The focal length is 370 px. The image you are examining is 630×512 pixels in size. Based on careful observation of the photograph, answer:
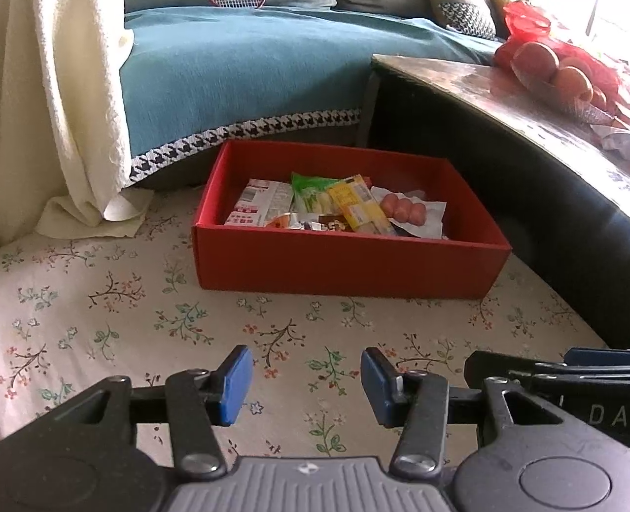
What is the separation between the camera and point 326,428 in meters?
0.239

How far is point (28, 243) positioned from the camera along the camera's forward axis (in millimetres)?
324

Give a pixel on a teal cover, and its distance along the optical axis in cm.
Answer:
(244, 69), 38.2 cm

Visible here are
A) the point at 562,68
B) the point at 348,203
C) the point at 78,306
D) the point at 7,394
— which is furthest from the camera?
the point at 562,68

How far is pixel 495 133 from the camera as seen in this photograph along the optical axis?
370 millimetres

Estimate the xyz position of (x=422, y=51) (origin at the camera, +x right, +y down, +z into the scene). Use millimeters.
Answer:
(196, -373, 574)

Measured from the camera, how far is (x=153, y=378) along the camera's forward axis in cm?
24.4

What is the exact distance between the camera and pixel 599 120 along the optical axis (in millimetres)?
459

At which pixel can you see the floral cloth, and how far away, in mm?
(116, 321), 274 mm

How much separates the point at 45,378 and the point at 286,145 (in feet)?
1.146

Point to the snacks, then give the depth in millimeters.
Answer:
(333, 210), 387 millimeters

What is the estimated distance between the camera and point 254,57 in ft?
1.281

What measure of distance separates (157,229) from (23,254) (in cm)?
16.4

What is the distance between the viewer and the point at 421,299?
1.119 ft

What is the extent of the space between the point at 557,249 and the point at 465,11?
1209 millimetres

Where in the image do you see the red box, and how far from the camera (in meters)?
(349, 267), 0.299 meters

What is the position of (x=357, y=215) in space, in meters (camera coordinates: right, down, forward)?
(0.043, -0.041, 0.366)

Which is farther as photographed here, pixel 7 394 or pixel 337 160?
pixel 337 160

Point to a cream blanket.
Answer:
(13, 90)

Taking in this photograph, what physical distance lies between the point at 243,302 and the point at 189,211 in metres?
0.158

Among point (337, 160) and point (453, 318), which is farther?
point (337, 160)

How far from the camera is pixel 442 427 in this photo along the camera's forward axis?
7.0cm
